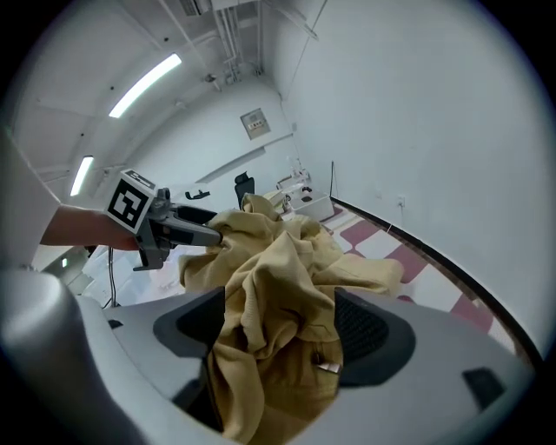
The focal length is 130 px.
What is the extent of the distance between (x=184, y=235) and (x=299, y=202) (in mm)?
348

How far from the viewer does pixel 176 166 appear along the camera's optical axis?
7.832ft

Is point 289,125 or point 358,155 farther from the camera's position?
point 289,125

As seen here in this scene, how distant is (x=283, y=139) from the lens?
2468 mm

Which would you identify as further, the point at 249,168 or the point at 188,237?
the point at 249,168

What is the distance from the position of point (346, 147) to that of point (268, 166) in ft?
5.845

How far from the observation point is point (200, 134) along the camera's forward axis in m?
2.202

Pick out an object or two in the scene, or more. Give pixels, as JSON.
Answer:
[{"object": "garment", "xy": [279, 279]}]

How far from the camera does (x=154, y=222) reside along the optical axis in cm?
14.8

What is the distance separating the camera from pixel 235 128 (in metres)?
2.262

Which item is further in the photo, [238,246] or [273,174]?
[273,174]

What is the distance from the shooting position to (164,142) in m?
2.116

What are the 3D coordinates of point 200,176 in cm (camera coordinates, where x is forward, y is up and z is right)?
(256.8, 108.6, -168.9)

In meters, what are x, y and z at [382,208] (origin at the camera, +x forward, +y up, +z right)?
(1.149, 0.186, 1.103)

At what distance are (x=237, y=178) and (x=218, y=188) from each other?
0.724m

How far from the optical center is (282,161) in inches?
105.04

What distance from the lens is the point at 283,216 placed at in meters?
0.567

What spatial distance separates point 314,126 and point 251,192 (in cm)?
146.1
